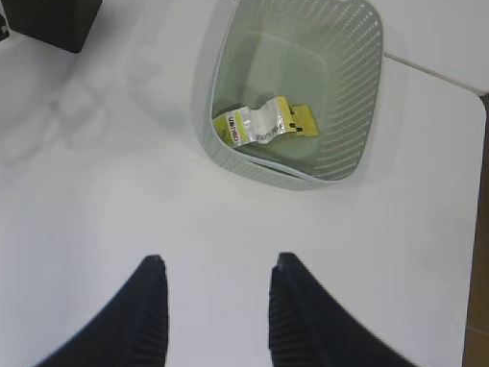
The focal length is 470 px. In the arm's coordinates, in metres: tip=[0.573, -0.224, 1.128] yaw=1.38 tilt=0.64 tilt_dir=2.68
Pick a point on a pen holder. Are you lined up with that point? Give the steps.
Pen holder: at (57, 16)
Going straight down, the gripper lands at: (139, 261)
Offset right in the image ≈ -0.082 m
Offset up in the image ≈ 0.221 m
Image right, in the arm's axes = (cos(yaw), sin(yaw)) = (cos(1.38), sin(1.38)) = (0.190, 0.982)
Image up, in the arm's axes = (-sin(yaw), cos(yaw)) = (-0.982, 0.190)
Move = offset right · image right + offset up · image up = -0.082 · (0.190, 0.982) + 0.221 · (-0.982, 0.190) = (-0.233, -0.039) m
Goal = tip + move = (0.573, -0.224) + (-0.233, -0.039) = (0.340, -0.263) m
Distance to move = √((-0.233)² + (-0.039)²) = 0.236 m
Lined up (within 0.02 m)? 0.236 ≥ 0.02, so no
